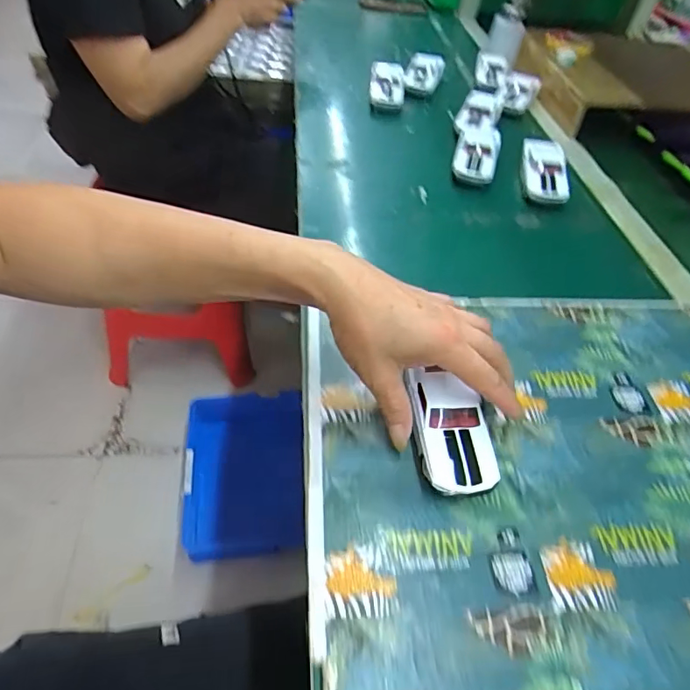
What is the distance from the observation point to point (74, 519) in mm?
1075

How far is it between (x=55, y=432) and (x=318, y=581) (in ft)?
3.766

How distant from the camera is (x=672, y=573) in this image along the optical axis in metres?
0.332

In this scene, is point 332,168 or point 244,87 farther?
point 244,87

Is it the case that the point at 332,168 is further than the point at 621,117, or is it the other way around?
the point at 621,117

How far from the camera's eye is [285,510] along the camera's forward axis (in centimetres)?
121.7

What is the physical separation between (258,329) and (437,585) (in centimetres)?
125.4

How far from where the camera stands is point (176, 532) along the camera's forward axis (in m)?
1.038

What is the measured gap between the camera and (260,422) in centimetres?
125.1

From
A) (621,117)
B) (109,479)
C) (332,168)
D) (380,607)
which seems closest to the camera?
(380,607)

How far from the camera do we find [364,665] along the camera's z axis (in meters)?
0.285

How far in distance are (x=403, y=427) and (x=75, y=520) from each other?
99.3 centimetres

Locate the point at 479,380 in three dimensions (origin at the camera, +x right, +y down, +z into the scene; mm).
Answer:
(93, 24, 345)

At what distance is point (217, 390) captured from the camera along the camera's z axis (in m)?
1.249

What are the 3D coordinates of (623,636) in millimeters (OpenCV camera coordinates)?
(170, 178, 305)

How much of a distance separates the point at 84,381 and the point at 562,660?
1.311m

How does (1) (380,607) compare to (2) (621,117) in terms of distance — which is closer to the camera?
(1) (380,607)

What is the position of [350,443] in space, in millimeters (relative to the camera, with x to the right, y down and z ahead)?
(4, 77, 389)

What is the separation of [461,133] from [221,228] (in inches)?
19.89

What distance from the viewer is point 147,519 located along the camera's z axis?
106.7 centimetres

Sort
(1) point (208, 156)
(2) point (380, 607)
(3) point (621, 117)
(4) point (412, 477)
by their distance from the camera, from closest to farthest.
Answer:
(2) point (380, 607) → (4) point (412, 477) → (3) point (621, 117) → (1) point (208, 156)

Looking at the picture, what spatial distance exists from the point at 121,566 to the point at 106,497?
17.9cm

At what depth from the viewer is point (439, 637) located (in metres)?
0.298
